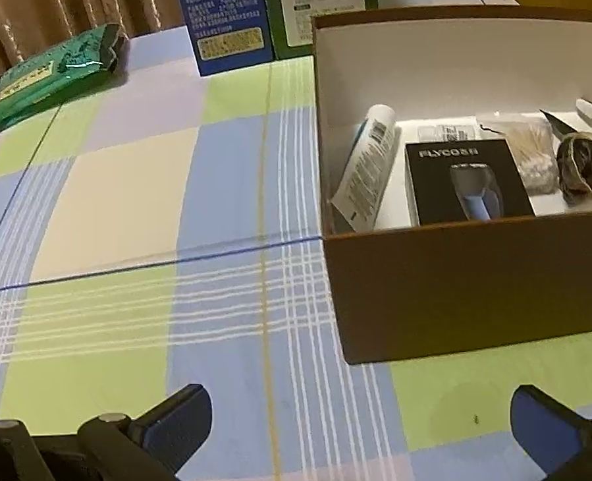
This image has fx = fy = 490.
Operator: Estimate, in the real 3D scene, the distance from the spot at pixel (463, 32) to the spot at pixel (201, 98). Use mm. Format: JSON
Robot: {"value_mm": 290}
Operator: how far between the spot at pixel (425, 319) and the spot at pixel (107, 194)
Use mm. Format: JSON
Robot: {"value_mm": 325}
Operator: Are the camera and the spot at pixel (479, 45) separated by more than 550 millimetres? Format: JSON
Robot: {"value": false}
